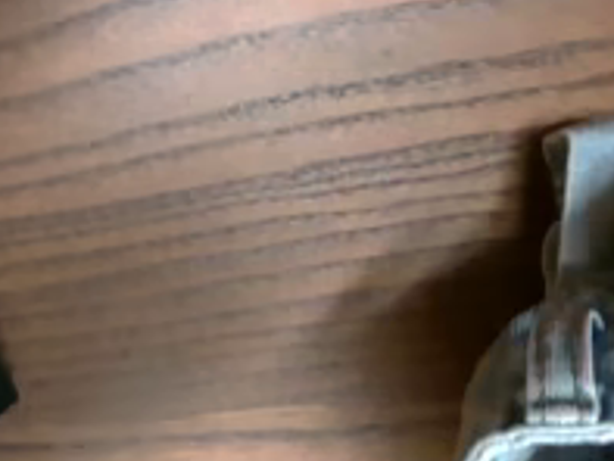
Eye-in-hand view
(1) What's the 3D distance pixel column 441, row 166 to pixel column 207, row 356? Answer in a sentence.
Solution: The actual distance between pixel column 441, row 166 and pixel column 207, row 356 is close to 7.3 cm.
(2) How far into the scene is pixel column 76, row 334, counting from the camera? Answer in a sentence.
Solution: The camera is separated from pixel column 76, row 334 by 23.7 cm.
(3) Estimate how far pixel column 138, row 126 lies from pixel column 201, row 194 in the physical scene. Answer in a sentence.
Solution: Pixel column 201, row 194 and pixel column 138, row 126 sit about 2.0 cm from each other.
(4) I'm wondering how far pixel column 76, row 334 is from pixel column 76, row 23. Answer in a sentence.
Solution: The segment joining pixel column 76, row 23 and pixel column 76, row 334 has a length of 6.9 cm.
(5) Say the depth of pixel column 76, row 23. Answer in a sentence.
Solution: From the lens, pixel column 76, row 23 is about 22.6 cm away.
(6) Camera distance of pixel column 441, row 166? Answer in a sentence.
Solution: Relative to the camera, pixel column 441, row 166 sits at a depth of 24.9 cm.
